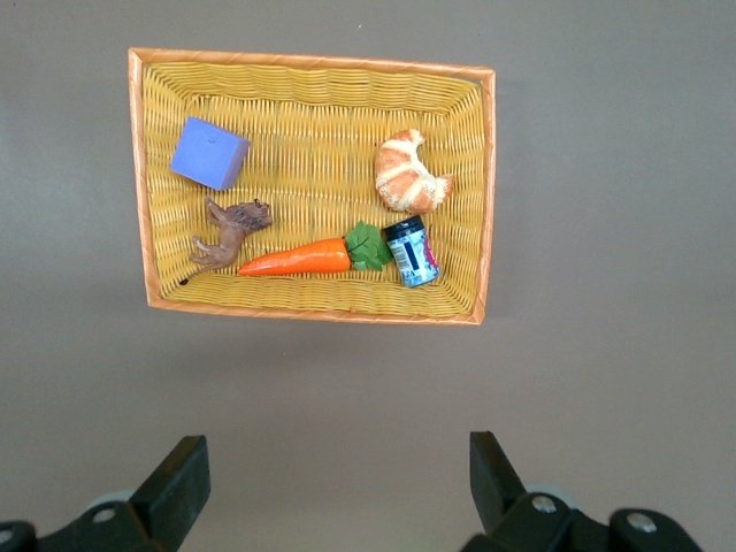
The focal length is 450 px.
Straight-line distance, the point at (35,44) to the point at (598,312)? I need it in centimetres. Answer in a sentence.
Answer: As the crow flies, the point at (35,44) to the point at (598,312) is 77.3cm.
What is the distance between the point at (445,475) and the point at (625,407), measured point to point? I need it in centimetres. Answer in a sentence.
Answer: The straight-line distance between the point at (445,475) and the point at (625,407) is 26.2cm.
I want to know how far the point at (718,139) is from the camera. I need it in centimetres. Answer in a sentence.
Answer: The range from the camera to the point at (718,139) is 54.7cm.
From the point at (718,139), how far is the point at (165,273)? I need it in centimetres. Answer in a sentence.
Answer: The distance of the point at (718,139) from the point at (165,273) is about 69.1cm.
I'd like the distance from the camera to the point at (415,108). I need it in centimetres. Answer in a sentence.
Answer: The point at (415,108) lies at roughly 53.1cm from the camera.
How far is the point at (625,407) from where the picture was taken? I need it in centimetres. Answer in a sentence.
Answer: The point at (625,407) appears at a camera distance of 60.1cm.
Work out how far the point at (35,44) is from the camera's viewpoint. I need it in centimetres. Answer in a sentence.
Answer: The image puts the point at (35,44) at a depth of 52.8cm.
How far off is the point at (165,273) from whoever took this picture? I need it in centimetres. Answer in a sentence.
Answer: The depth of the point at (165,273) is 51.6cm.
